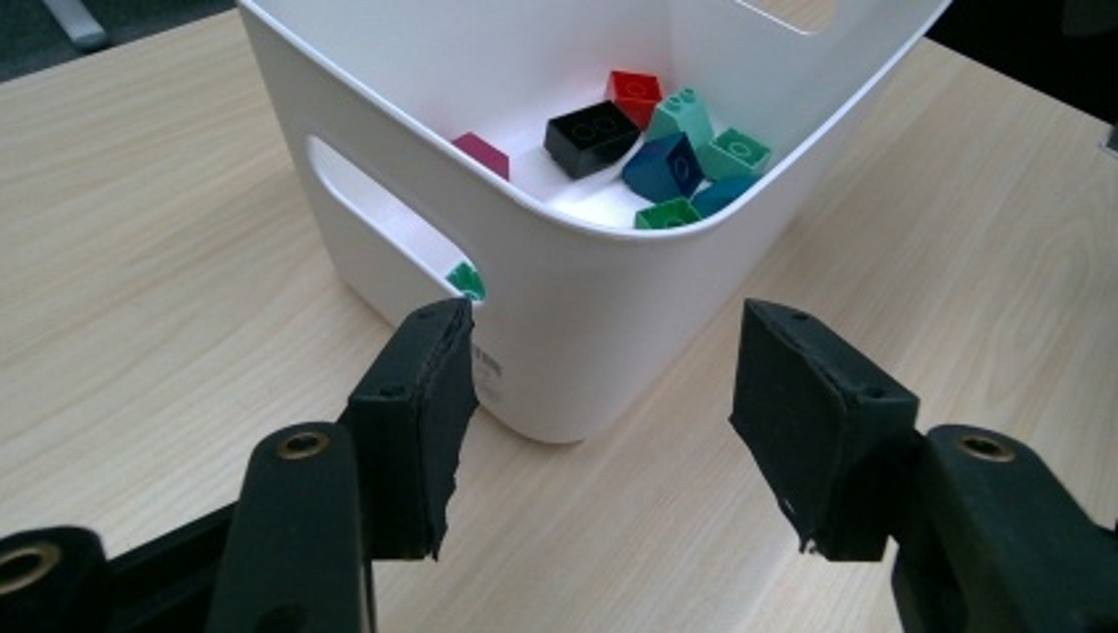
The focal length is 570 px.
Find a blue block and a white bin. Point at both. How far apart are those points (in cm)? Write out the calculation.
Blue block: at (663, 172), depth ~ 32.1 cm
White bin: at (394, 75), depth ~ 26.5 cm
Difference across the image ~ 13.8 cm
Depth difference = 32.1 - 26.5 = 5.6 cm
Total distance = sqrt(difference across the image**2 + depth difference**2) = sqrt(13.8**2 + 5.6**2) = 14.9 cm
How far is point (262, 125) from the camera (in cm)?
34.6
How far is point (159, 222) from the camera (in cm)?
29.5
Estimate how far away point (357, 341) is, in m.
0.27
